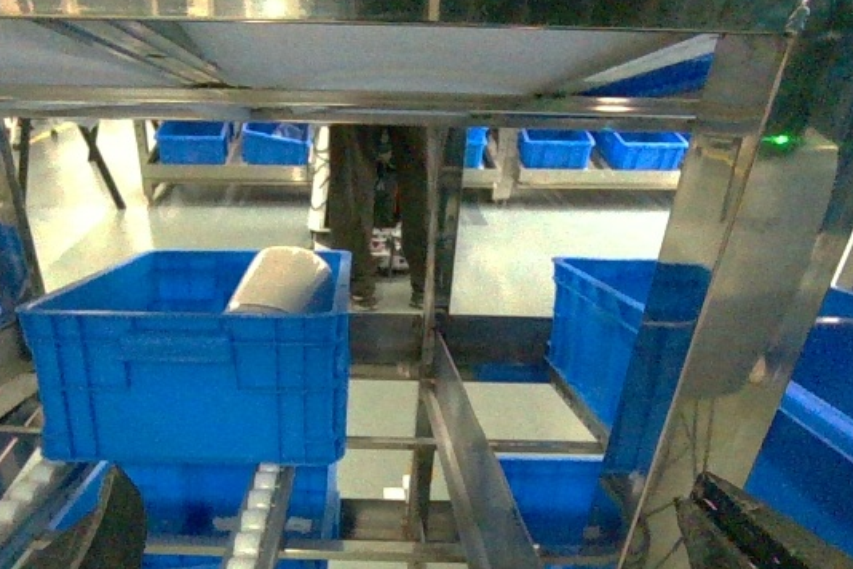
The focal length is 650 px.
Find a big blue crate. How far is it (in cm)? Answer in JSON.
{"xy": [155, 378], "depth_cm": 62.7}
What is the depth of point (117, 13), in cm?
17.4
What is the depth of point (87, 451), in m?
0.655
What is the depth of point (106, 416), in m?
0.642
